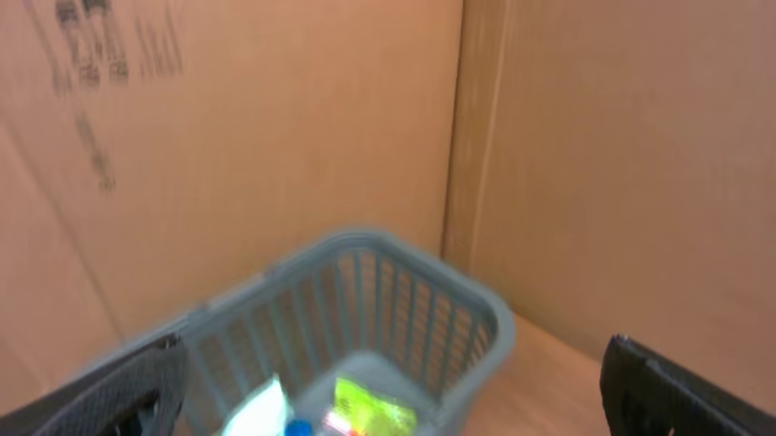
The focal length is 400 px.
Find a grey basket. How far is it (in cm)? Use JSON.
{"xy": [361, 313], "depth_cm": 64.6}
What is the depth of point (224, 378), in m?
0.512
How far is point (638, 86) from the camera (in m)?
0.524
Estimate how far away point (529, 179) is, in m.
0.704
